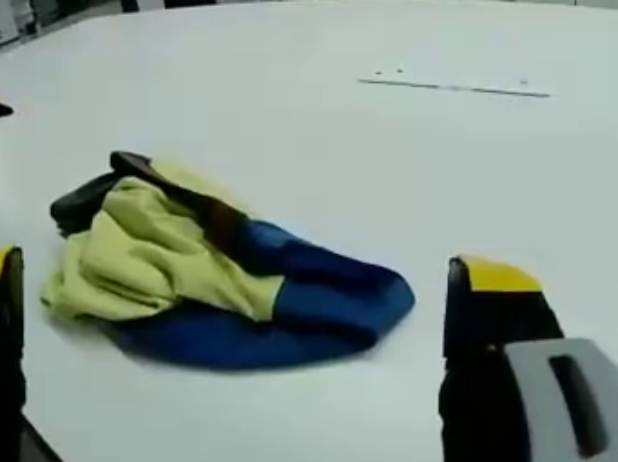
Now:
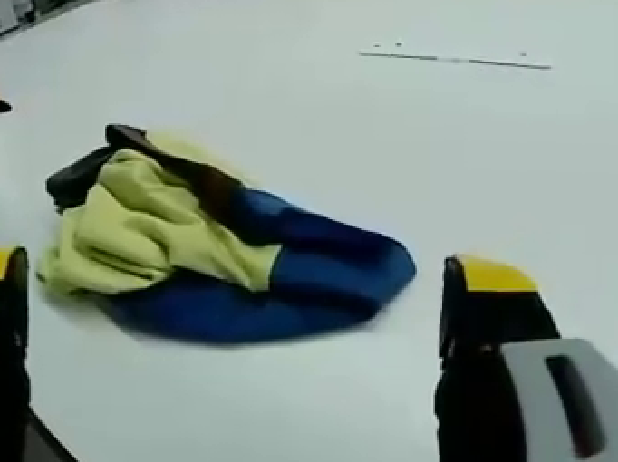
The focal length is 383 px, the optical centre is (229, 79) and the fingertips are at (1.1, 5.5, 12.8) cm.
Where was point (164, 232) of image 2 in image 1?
[169, 262]
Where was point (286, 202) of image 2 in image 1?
[290, 235]
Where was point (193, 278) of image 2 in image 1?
[197, 307]
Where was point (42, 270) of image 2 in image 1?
[46, 295]
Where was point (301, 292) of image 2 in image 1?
[303, 322]
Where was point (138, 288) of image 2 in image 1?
[144, 316]
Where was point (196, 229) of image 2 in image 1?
[201, 259]
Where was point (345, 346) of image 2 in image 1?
[345, 375]
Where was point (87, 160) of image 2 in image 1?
[92, 185]
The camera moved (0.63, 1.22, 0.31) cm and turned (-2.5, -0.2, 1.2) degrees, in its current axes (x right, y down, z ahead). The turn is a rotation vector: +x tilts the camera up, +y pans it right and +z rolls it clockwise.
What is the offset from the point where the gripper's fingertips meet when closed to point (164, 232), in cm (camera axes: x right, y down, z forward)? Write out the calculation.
In image 1: (169, 262)
Lens distortion: noticeable, but triangulation still works here
Corrected for the turn = (169, 262) rotated by (2.5, 0.2, -1.2) degrees = (175, 243)
Parallax in x = 175 − 164 = 11 px
Pixels from centre = 175 − 229 = -54 px
Depth = (focal length × move right − pixels from centre × move ahead) ÷ parallax = (383 × 0.63 − (-54) × 0.31) ÷ 11 = (241.29 − (-16.74)) ÷ 11 = 258.03 ÷ 11 = 23.5 cm
Right of the camera ≈ -4.3 cm
Down from the camera ≈ 10.1 cm
From the fingertips = (right, down, depth) − fingertips = (-4.3, 10.1, 23.5) − (1.1, 5.5, 12.8) = (-5.4, 4.6, 10.7) cm
Would closing now pinch that exact spot? no
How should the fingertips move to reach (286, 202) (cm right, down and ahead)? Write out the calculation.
In image 1: (290, 235)
Lens distortion: too large to triangulate
Estimated depth ≈ 25.2 cm
Right of the camera ≈ 4.0 cm
Down from the camera ≈ 8.5 cm
From the fingertips = (right, down, depth) − fingertips = (4.0, 8.5, 25.2) − (1.1, 5.5, 12.8) = (2.9, 3.0, 12.4) cm
Would closing now pinch that exact spot? no
